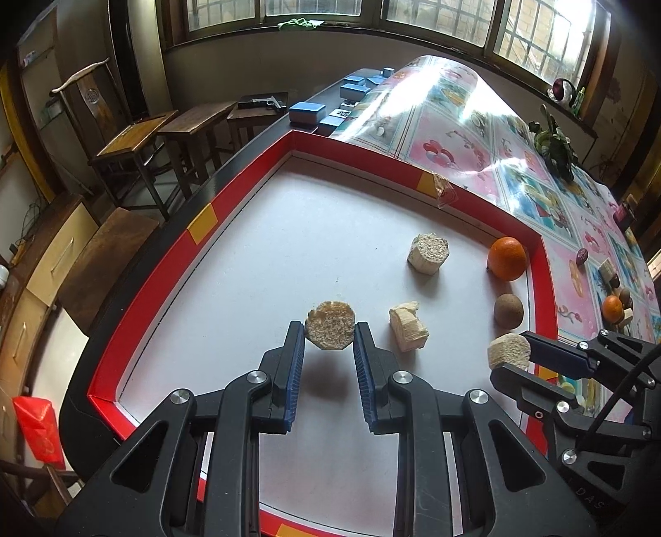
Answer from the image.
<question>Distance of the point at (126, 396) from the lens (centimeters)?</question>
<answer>10.6</answer>
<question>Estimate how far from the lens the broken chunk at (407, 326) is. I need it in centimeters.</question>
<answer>12.4</answer>
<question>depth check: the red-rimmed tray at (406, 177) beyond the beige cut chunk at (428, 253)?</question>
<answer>Yes</answer>
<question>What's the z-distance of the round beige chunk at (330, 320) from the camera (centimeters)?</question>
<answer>11.8</answer>
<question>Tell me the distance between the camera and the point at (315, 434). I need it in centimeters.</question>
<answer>11.2</answer>
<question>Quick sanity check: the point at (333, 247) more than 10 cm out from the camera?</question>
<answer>Yes</answer>
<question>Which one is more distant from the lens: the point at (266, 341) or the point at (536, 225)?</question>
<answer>point at (536, 225)</answer>
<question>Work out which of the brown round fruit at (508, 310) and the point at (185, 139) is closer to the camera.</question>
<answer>brown round fruit at (508, 310)</answer>
